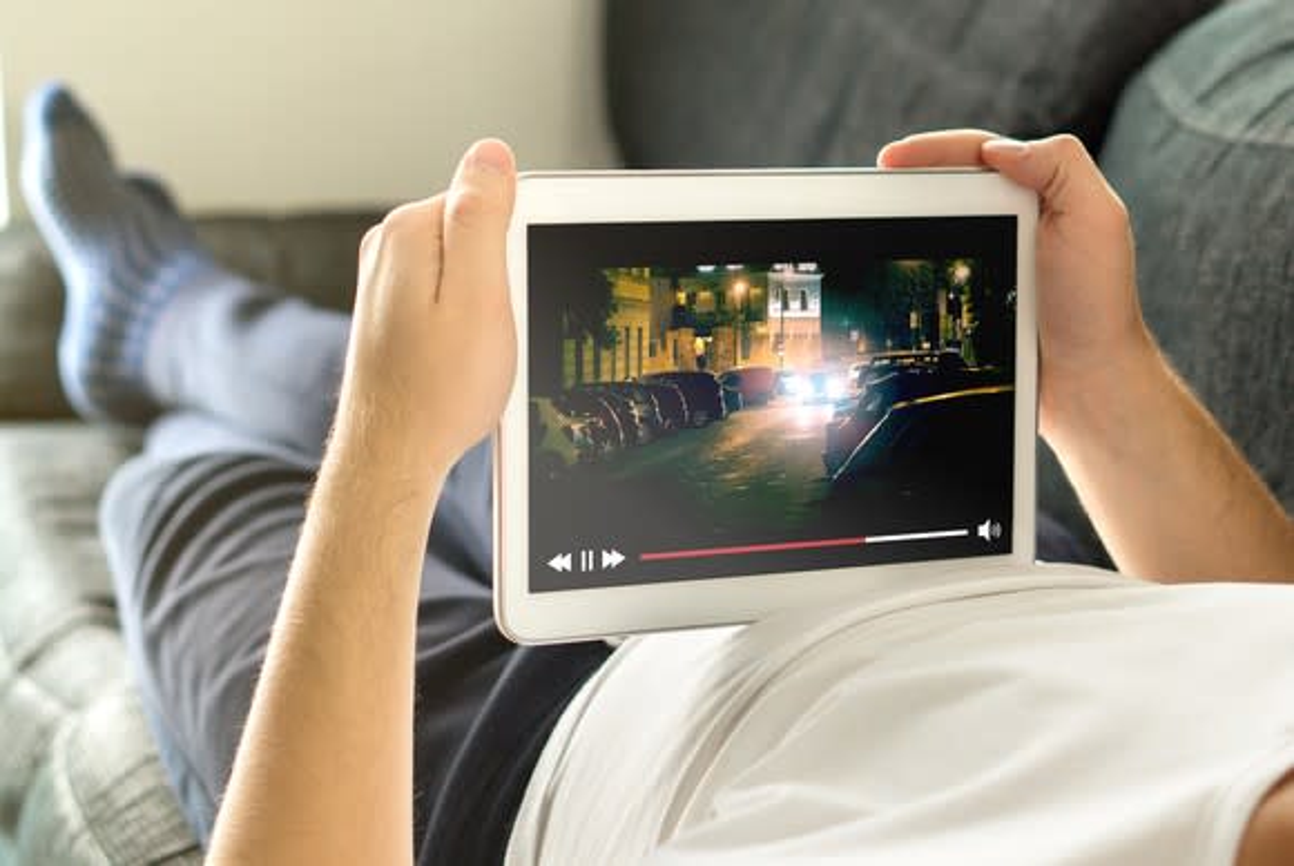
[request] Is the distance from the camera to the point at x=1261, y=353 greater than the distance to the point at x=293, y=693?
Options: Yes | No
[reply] Yes
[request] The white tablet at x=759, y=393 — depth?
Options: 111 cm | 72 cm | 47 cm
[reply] 111 cm
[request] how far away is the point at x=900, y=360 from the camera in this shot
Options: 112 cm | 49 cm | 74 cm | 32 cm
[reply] 112 cm
